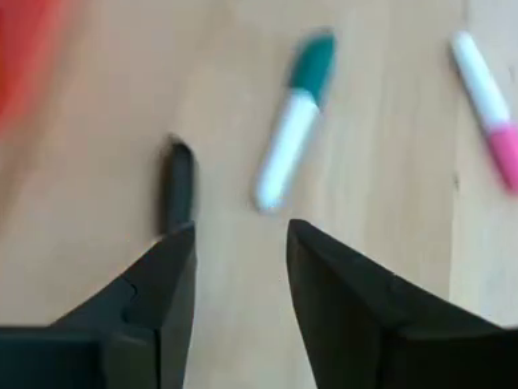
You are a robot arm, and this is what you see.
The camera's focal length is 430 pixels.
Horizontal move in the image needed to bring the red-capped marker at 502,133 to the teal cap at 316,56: left.
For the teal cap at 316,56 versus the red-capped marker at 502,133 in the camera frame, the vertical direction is up.
